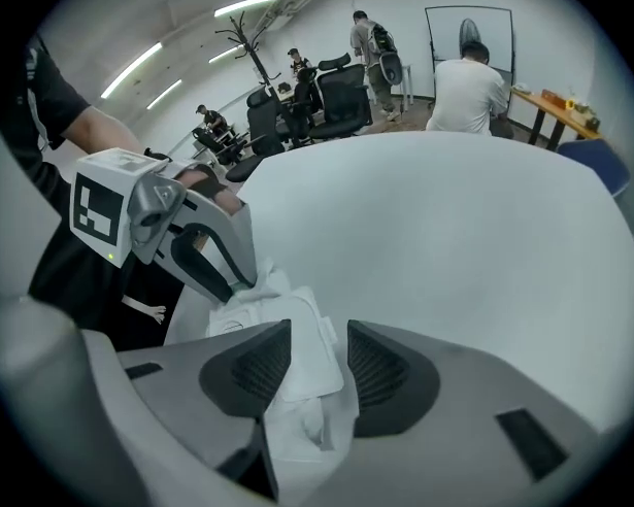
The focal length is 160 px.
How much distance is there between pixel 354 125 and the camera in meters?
1.064

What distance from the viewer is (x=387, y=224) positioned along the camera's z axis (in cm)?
18.1

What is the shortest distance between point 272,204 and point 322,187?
0.329 ft

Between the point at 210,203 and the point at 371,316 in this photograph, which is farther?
the point at 371,316

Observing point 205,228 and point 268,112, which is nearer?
point 205,228

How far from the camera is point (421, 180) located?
0.191m

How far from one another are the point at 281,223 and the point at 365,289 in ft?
0.546

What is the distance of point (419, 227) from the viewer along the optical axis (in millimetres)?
163

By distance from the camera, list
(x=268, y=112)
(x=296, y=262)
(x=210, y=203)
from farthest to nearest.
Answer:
1. (x=268, y=112)
2. (x=296, y=262)
3. (x=210, y=203)

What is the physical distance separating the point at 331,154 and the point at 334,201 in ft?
0.514

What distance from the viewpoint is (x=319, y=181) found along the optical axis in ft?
0.884

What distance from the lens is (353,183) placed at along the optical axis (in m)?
0.236

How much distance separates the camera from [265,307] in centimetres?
15.0

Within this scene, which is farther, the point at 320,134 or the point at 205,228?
the point at 320,134

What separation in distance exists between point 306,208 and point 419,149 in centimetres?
23.6

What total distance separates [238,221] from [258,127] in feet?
5.443

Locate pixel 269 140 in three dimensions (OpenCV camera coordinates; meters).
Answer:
(-0.433, -1.018, 1.191)

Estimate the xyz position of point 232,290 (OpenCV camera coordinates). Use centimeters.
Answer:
(-10.1, 4.4, 17.2)

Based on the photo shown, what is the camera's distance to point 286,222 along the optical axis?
247 mm

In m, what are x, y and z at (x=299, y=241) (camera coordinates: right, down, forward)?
(-0.025, -0.017, 0.218)

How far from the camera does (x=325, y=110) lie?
1.365 metres

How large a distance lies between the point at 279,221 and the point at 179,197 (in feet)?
0.533

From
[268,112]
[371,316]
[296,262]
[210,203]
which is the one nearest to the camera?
[210,203]
